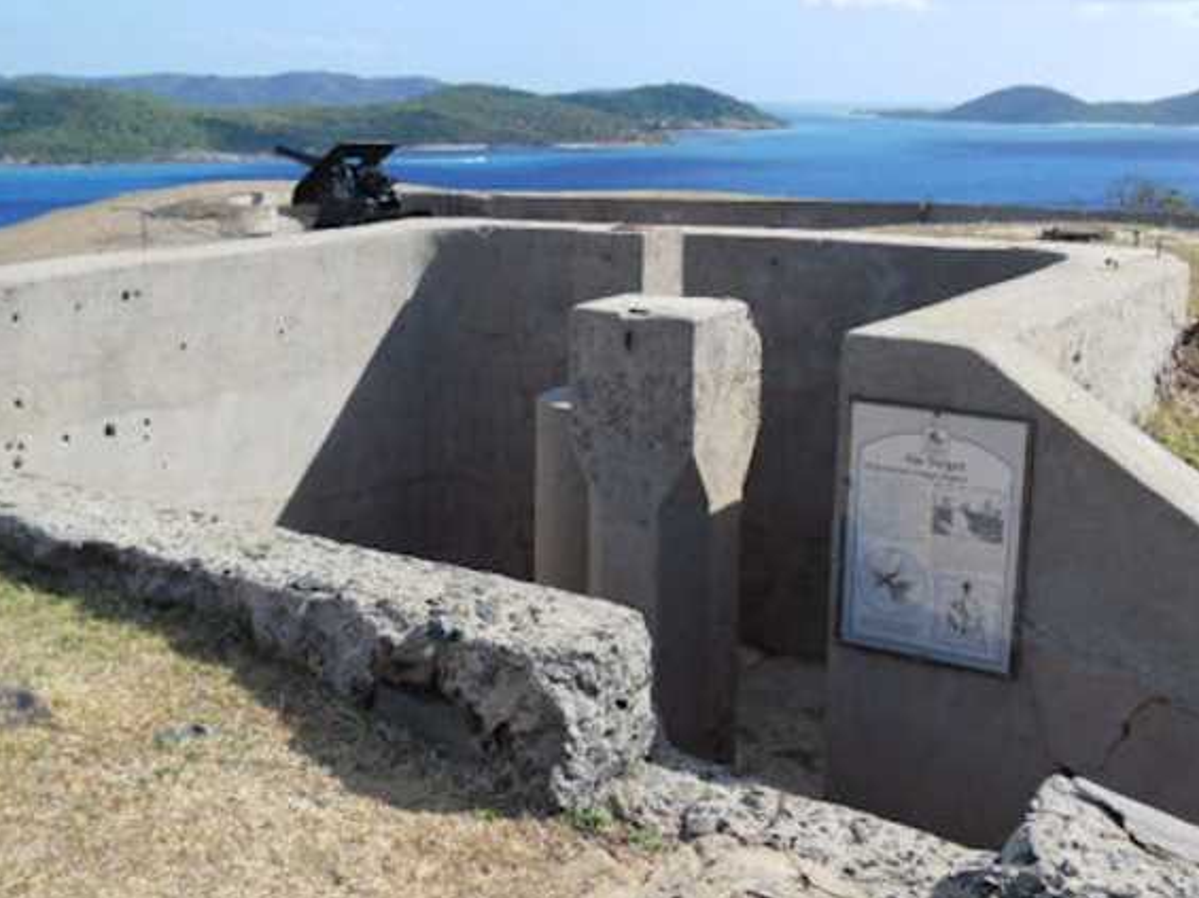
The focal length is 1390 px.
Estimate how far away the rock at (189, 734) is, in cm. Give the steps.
Opposite edges: (156, 738), (214, 728)
Actual span ≈ 21.3 cm
Span in pixels = √((214 - 156)² + (738 - 728)²) = 59 px
Depth = focal length · actual span / span in pixels = 1390 · 21.3 / 59 = 501.8 cm
